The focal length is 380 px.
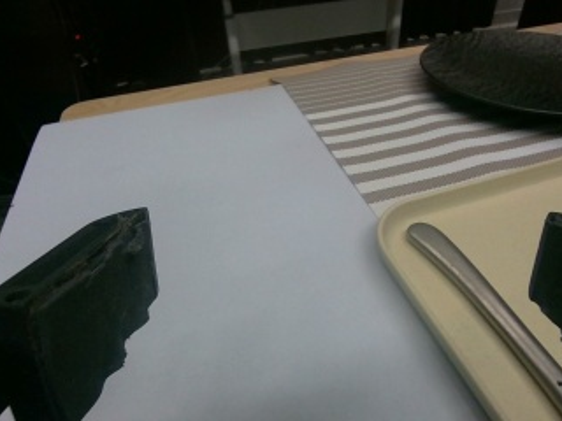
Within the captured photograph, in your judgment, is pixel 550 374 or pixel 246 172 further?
pixel 246 172

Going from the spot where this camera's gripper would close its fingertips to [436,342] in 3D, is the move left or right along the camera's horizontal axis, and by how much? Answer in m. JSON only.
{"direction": "right", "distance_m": 0.054}

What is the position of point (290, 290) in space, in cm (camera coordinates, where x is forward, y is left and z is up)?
(19.9, -0.5, -4.2)

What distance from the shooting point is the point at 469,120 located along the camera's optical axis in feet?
1.046

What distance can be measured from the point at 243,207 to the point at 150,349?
10.5 centimetres

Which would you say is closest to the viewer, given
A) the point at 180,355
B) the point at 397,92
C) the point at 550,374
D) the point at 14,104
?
the point at 550,374

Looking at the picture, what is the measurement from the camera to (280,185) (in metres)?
0.269

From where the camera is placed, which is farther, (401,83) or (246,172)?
(401,83)

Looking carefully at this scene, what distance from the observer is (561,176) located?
24.5 centimetres

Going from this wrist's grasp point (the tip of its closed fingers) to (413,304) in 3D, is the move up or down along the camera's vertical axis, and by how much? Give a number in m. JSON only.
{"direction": "down", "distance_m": 0.037}

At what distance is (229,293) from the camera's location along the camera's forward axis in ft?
0.661

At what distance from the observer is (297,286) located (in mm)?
201

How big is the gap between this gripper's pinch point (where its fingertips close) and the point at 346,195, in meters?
0.145

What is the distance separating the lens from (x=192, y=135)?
0.333 metres

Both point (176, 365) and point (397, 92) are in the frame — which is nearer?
point (176, 365)

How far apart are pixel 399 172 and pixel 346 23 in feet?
5.521

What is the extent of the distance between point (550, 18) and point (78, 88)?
1.604 meters

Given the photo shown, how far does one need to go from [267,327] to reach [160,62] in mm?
1659

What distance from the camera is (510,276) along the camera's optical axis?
0.189 m

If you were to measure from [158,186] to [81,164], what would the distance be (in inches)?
3.12

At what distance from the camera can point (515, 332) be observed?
162 mm

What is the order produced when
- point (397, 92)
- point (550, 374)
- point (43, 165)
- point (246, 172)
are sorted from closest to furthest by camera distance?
point (550, 374) → point (246, 172) → point (43, 165) → point (397, 92)

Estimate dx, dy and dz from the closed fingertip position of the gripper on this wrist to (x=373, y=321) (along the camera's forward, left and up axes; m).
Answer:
(0.068, -0.027, -0.046)

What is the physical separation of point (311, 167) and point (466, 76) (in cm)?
20.4

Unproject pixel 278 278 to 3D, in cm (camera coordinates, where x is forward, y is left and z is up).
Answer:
(20.7, 0.1, -3.6)

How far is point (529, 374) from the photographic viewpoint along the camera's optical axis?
0.493 feet

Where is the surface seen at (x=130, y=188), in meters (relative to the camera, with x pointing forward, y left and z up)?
(0.281, 0.107, 0.016)
